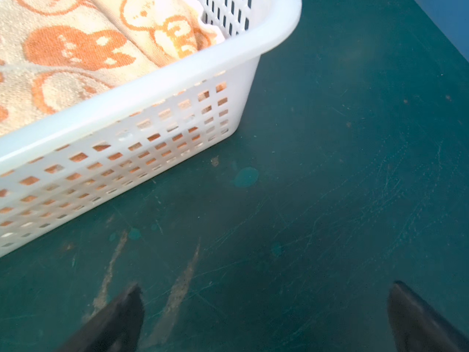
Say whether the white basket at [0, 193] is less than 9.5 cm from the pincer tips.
No.
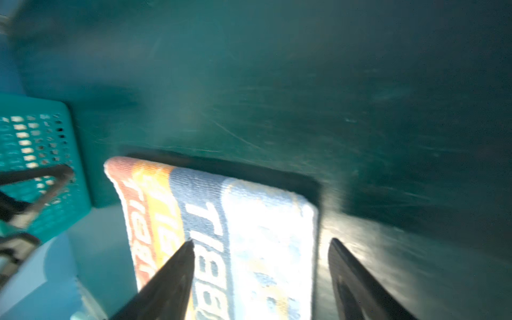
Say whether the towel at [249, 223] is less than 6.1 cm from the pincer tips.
Yes.
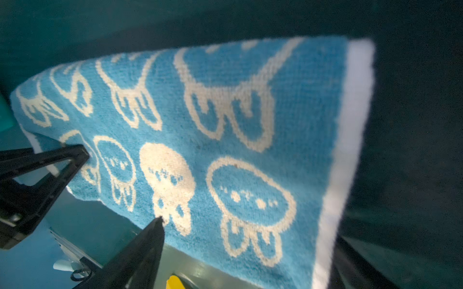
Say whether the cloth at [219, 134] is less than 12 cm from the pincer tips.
Yes.
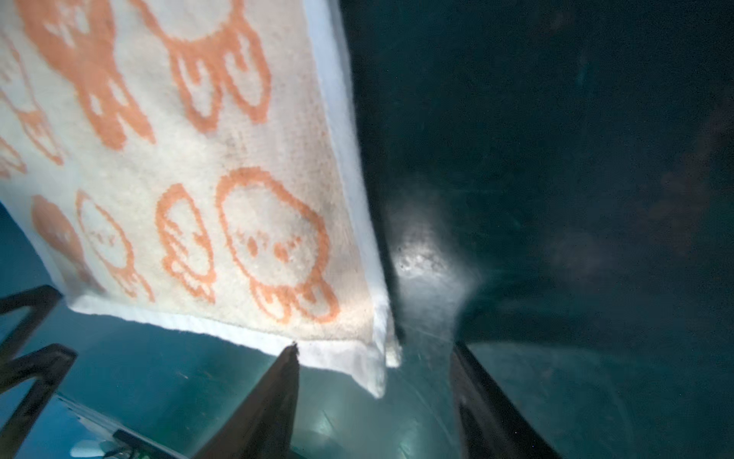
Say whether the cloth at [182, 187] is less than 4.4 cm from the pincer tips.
No.
